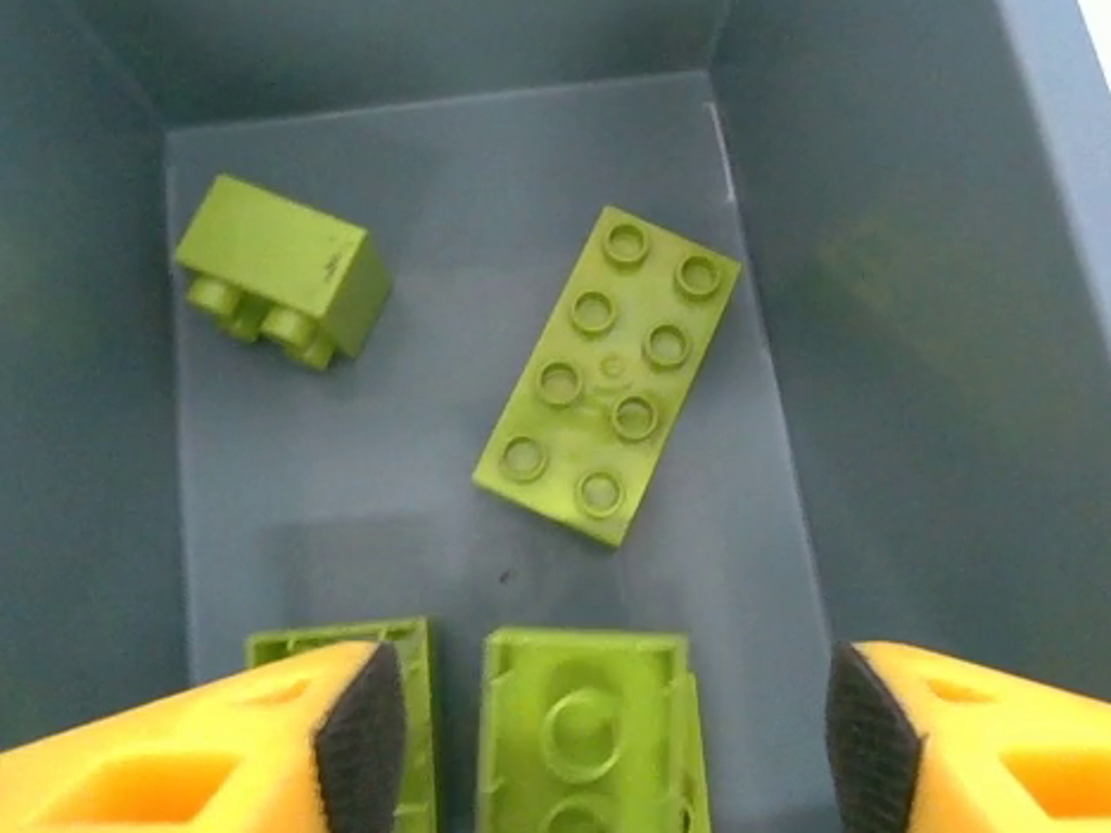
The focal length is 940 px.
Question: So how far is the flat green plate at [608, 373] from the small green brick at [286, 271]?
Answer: around 65 millimeters

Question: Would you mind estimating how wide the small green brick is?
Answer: around 41 millimeters

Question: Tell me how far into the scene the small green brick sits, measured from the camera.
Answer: around 174 millimeters

